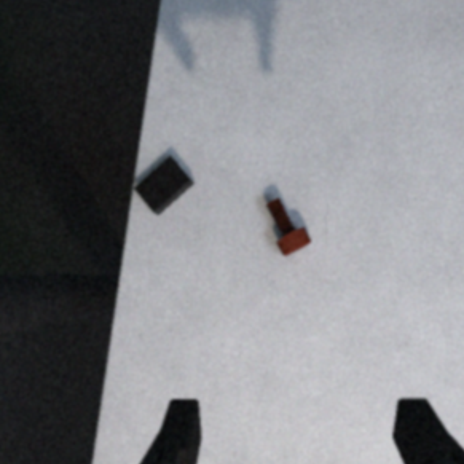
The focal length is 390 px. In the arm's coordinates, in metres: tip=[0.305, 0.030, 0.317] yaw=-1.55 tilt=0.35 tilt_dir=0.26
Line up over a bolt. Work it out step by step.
Bolt: pixel (287, 230)
Spot straight below the gripper: (294, 315)
Error right in the image ≈ -0.005 m
Error up in the image ≈ 0.080 m
Image right, in the arm's axes = (cos(yaw), sin(yaw)) = (cos(-1.55), sin(-1.55)) = (0.021, -1.000)
Image up, in the arm's axes = (-sin(yaw), cos(yaw)) = (1.000, 0.021)
Move = error right * image right + error up * image up = -0.005 * (0.021, -1.000) + 0.080 * (1.000, 0.021) = (0.080, 0.007) m
New position = tip + move = (0.305, 0.030) + (0.080, 0.007) = (0.385, 0.037) m
Length of the move = sqrt(0.080^2 + 0.007^2) = 0.080 m
Lined up to begin with (within 0.02 m)? 0.080 >= 0.02, so no
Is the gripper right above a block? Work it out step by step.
Block: pixel (163, 185)
Spot straight below the gripper: (294, 315)
Error right in the image ≈ -0.124 m
Error up in the image ≈ 0.127 m
Image right, in the arm's axes = (cos(yaw), sin(yaw)) = (cos(-1.55), sin(-1.55)) = (0.021, -1.000)
Image up, in the arm's axes = (-sin(yaw), cos(yaw)) = (1.000, 0.021)
Move = error right * image right + error up * image up = -0.124 * (0.021, -1.000) + 0.127 * (1.000, 0.021) = (0.124, 0.127) m
New position = tip + move = (0.305, 0.030) + (0.124, 0.127) = (0.429, 0.157) m
Length of the move = sqrt(0.124^2 + 0.127^2) = 0.177 m
Lined up (within 0.02 m)? 0.177 >= 0.02, so no
